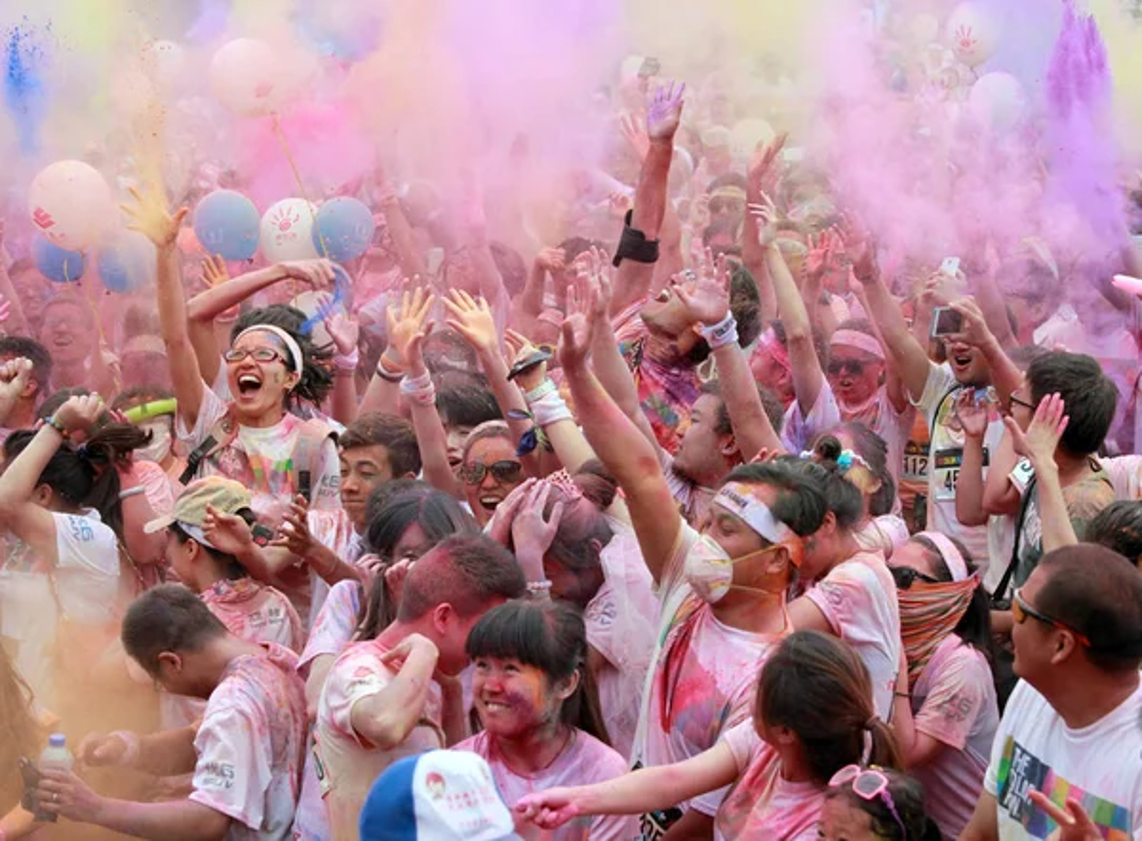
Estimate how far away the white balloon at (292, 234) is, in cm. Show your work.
Opposite edges: (288, 197), (288, 260)
Real size ≈ 28.8 cm
Apparent size = 260 − 197 = 63 px
Focal length ≈ 1640 px
Depth = focal length × real size / apparent size = 1640 × 28.8 / 63 = 749.7 cm
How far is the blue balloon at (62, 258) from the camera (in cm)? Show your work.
Opposite edges: (32, 252), (83, 274)
Real size ≈ 26.4 cm
Apparent size = √((83 − 32)² + (274 − 252)²) = 56 px
Depth = focal length × real size / apparent size = 1640 × 26.4 / 56 = 773.1 cm
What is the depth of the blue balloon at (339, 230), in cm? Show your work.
Opposite edges: (343, 196), (343, 264)
Real size ≈ 31.0 cm
Apparent size = 264 − 196 = 68 px
Depth = focal length × real size / apparent size = 1640 × 31.0 / 68 = 747.6 cm
